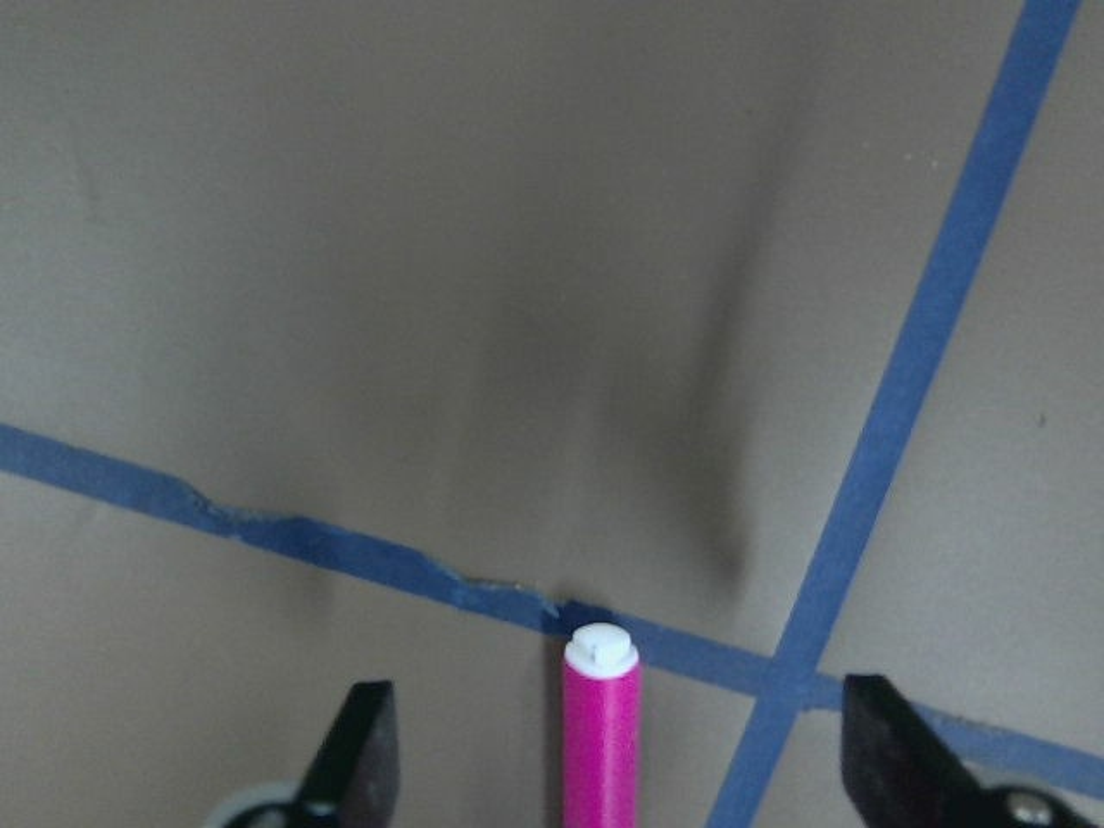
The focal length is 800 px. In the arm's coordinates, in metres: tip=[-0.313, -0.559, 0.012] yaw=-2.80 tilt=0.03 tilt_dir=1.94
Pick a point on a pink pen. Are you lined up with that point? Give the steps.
Pink pen: pixel (601, 733)
Spot straight below the gripper: (613, 695)
Error right in the image ≈ -0.002 m
Error up in the image ≈ -0.009 m
Image right, in the arm's axes = (cos(yaw), sin(yaw)) = (cos(-2.80), sin(-2.80)) = (-0.942, -0.335)
Image up, in the arm's axes = (-sin(yaw), cos(yaw)) = (0.335, -0.942)
Move = error right × image right + error up × image up = -0.002 × (-0.942, -0.335) + (-0.009) × (0.335, -0.942) = (-0.001, 0.009) m
Goal = tip + move = (-0.313, -0.559) + (-0.001, 0.009) = (-0.314, -0.550) m
Distance to move = √((-0.001)² + 0.009²) = 0.009 m
Lined up (within 0.02 m)? 0.009 < 0.02, so yes
